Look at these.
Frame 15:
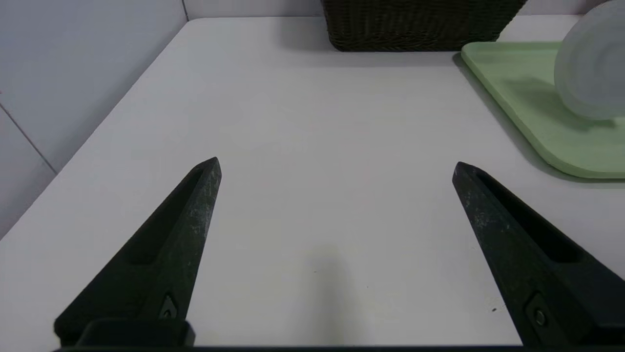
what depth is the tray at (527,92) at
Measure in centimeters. 36 cm.
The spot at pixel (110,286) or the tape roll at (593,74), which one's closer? The spot at pixel (110,286).
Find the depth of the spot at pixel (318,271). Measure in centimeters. 20 cm.
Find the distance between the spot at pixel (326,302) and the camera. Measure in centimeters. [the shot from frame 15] 19 cm.
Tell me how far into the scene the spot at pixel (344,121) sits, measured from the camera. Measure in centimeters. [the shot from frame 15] 32 cm.
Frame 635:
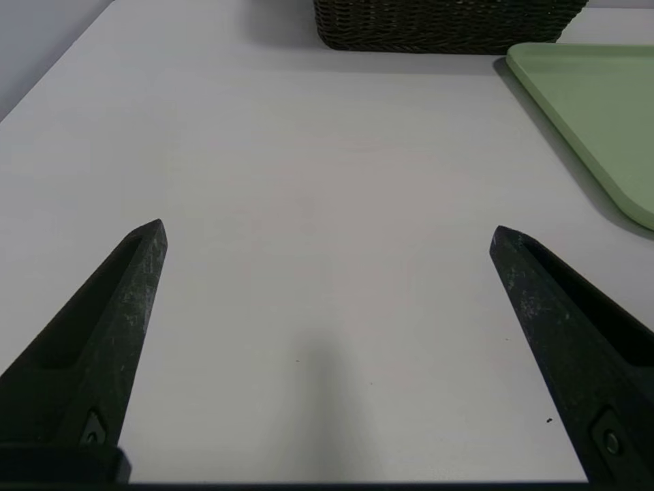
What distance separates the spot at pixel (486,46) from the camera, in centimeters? 44 cm.
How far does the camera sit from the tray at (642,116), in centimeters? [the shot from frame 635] 37 cm.
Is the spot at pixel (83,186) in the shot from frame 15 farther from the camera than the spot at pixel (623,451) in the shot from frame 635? Yes.
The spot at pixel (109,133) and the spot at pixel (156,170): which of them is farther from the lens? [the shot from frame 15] The spot at pixel (109,133).
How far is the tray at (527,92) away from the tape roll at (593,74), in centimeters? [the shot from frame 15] 6 cm.
